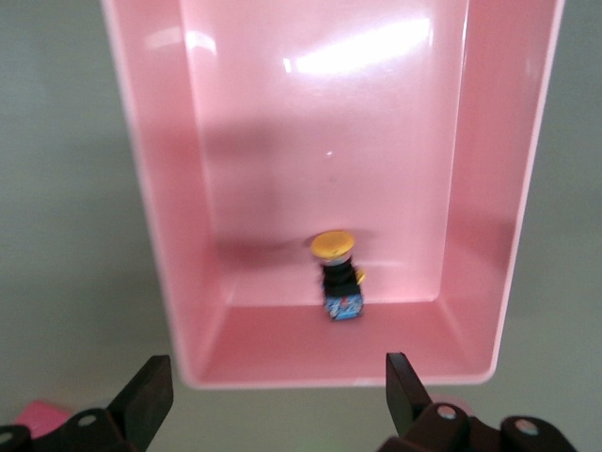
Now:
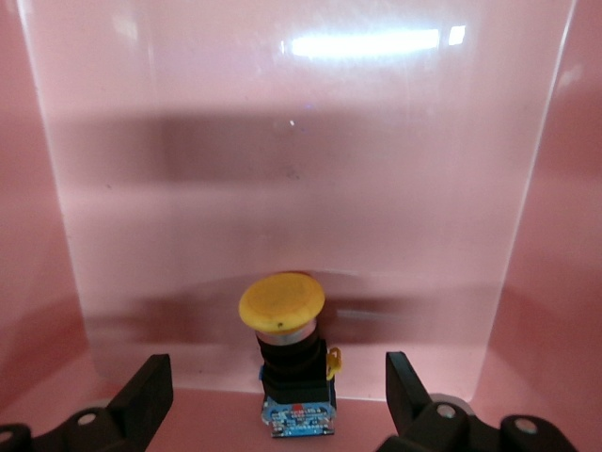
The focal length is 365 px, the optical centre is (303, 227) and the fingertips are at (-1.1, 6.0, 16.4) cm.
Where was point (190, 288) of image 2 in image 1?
[280, 244]
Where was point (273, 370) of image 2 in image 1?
[330, 281]
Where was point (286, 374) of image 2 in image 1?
[337, 283]
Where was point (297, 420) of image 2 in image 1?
[343, 309]
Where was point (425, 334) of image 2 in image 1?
[408, 258]
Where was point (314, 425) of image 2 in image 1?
[352, 311]
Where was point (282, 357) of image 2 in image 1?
[335, 272]
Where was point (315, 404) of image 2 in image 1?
[352, 297]
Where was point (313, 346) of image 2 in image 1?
[349, 266]
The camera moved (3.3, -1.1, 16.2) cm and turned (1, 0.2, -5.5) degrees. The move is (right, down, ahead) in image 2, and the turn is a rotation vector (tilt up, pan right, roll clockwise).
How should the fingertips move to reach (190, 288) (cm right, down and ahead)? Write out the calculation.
In image 1: (280, 244)
Lens distortion: small
With the camera's turn undone = (280, 244) rotated by (-1, -0.2, 5.5) degrees = (277, 248)
Shift in x = 277 − 190 = 87 px
Pixels from centre = 277 − 303 = -26 px
Depth = (focal length × move right − pixels from centre × move ahead) / shift = (365 × 3.3 − (-26) × 16.2) / 87 = (1204.5 − (-421.2)) / 87 = 1625.7 / 87 = 18.7 cm
Right of the camera = (x − centre x) × depth / focal length = (190 − 303) × 18.7 / 365 = -5.8 cm
Down from the camera = (y − centre y) × depth / focal length = (288 − 227) × 18.7 / 365 = 3.1 cm
Offset = (right, down, depth) − fingertips = (-5.8, 3.1, 18.7) − (-1.1, 6.0, 16.4) = (-4.7, -2.9, 2.3) cm
Between the fingers? no
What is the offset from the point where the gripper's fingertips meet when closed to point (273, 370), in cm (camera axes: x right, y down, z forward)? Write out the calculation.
In image 1: (330, 281)
Lens distortion: small
With the camera's turn undone = (330, 281) rotated by (-1, -0.2, 5.5) degrees = (323, 290)
Shift in y = 290 − 370 = -80 px
Pixels from centre = 290 − 227 = 63 px
Depth = (focal length × move down − pixels from centre × move ahead) / shift = (365 × (-1.1) − 63 × 16.2) / (-80) = (-401.5 − 1020.6) / (-80) = -1422.1 / (-80) = 17.8 cm
Right of the camera = (x − centre x) × depth / focal length = (273 − 303) × 17.8 / 365 = -1.5 cm
Down from the camera = (y − centre y) × depth / focal length = (370 − 227) × 17.8 / 365 = 7.0 cm
Offset = (right, down, depth) − fingertips = (-1.5, 7.0, 17.8) − (-1.1, 6.0, 16.4) = (-0.4, 1.0, 1.4) cm
Between the fingers? maybe
